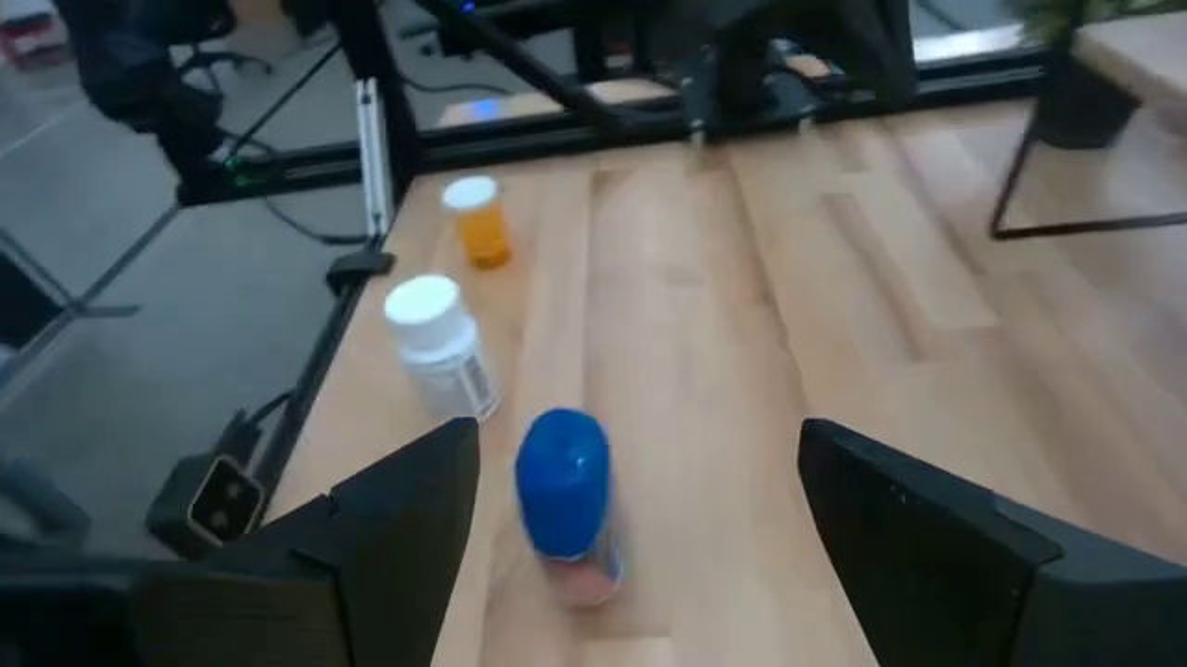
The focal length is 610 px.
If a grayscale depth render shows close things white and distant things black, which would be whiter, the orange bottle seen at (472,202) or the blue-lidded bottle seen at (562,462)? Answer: The blue-lidded bottle.
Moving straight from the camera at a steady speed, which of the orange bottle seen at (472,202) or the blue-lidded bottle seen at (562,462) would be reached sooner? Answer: The blue-lidded bottle.
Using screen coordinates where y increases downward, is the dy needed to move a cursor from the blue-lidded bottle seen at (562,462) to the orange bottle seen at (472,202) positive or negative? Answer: Negative.
